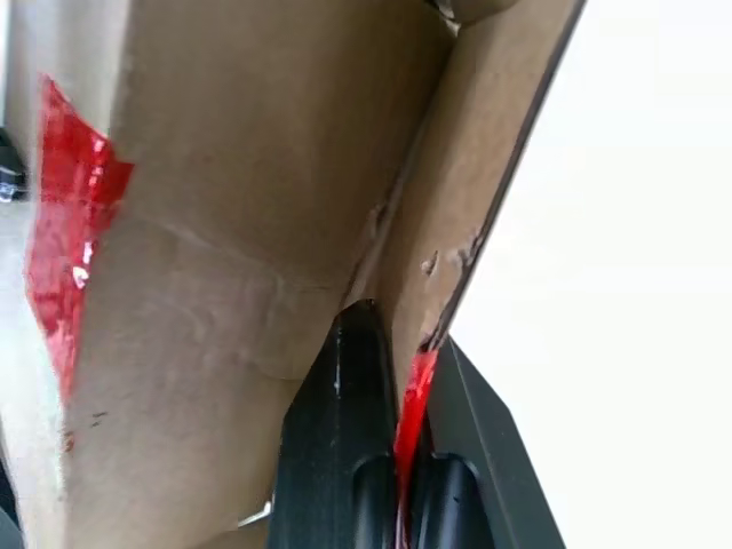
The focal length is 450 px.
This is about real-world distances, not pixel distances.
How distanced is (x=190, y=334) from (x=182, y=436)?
0.027 metres

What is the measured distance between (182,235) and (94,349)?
2.3 cm

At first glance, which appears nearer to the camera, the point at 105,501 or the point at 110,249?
the point at 110,249

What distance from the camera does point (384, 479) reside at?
0.060 metres

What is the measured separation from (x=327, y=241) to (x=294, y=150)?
23 millimetres

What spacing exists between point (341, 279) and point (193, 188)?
0.135 feet

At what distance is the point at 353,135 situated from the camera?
83mm

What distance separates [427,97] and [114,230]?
0.196 feet

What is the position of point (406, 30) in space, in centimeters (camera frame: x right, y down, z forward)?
(0.9, -4.1, 7.8)

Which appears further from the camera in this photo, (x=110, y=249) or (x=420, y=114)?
(x=420, y=114)

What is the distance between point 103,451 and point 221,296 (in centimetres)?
3.6

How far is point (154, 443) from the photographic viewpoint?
9.1 cm

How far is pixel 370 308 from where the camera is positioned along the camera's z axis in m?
0.087

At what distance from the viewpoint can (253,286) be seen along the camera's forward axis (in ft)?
0.287

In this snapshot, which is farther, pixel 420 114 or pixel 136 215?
pixel 420 114

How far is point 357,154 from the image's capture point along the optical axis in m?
0.086

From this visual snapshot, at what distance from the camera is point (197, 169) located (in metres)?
0.067

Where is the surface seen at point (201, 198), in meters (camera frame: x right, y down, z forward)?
(-0.024, -0.011, 0.070)

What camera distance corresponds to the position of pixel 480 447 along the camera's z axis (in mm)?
61

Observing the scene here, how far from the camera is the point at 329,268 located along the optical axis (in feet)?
0.318

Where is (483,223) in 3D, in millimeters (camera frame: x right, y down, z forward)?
(16, -6, 56)
